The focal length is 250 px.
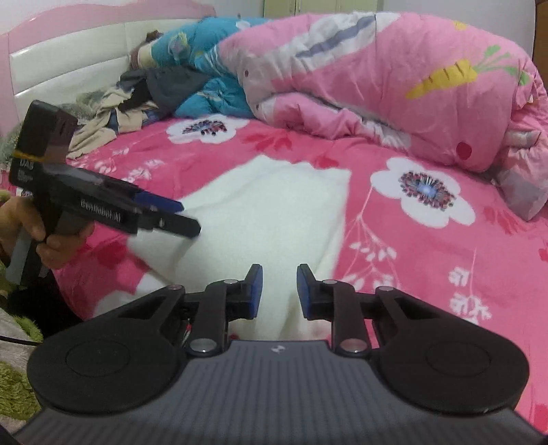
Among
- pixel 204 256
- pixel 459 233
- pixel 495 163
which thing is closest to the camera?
pixel 204 256

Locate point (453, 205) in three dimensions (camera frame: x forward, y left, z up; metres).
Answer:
(0.403, -0.332, 0.015)

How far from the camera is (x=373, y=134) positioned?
600 millimetres

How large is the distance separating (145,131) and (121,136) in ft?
0.232

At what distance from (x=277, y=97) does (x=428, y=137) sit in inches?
16.22

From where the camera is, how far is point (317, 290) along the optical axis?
0.099 metres

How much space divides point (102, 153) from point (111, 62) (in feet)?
2.372

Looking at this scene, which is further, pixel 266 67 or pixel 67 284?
pixel 266 67

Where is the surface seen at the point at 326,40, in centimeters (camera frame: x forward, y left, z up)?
(55.5, -12.6, 45.7)

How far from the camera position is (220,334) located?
0.062 metres

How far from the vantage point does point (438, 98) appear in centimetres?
47.5

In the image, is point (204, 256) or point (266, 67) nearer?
point (204, 256)

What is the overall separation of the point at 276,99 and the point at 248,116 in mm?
112

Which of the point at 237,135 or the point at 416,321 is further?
the point at 237,135

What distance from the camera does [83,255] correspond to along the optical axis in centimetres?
25.5

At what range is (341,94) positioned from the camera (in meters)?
0.597

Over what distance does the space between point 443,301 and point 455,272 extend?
0.197 feet

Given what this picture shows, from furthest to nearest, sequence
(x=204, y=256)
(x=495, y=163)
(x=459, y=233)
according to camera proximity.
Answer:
(x=495, y=163) > (x=459, y=233) > (x=204, y=256)

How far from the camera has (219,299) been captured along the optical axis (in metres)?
0.083

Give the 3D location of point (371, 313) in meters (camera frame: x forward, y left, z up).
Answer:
(0.086, -0.035, -0.037)

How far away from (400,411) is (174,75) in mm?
881

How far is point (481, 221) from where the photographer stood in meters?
0.374

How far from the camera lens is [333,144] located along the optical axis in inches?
22.91
